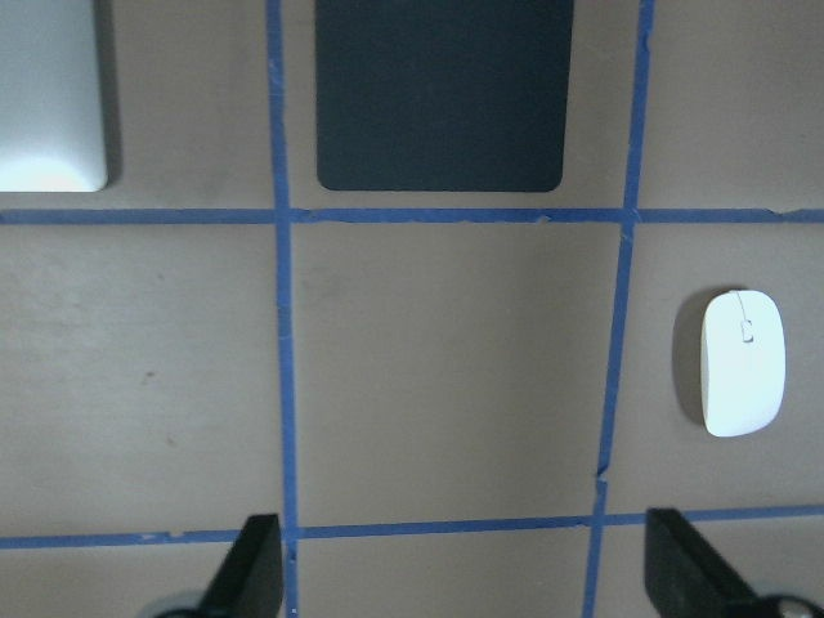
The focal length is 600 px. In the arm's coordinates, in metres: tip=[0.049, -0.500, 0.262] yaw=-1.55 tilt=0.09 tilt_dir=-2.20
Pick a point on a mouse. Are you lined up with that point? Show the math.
Mouse: pixel (742, 331)
Going straight down, the gripper lands at: (404, 328)
Error right in the image ≈ 0.238 m
Error up in the image ≈ -0.007 m
Image right, in the arm's axes = (cos(yaw), sin(yaw)) = (cos(-1.55), sin(-1.55)) = (0.021, -1.000)
Image up, in the arm's axes = (-sin(yaw), cos(yaw)) = (1.000, 0.021)
Move = error right · image right + error up · image up = 0.238 · (0.021, -1.000) + (-0.007) · (1.000, 0.021) = (-0.002, -0.238) m
New position = tip + move = (0.049, -0.500) + (-0.002, -0.238) = (0.047, -0.738) m
Length of the move = √((-0.002)² + (-0.238)²) = 0.238 m
Lined up (within 0.02 m)? 0.238 ≥ 0.02, so no
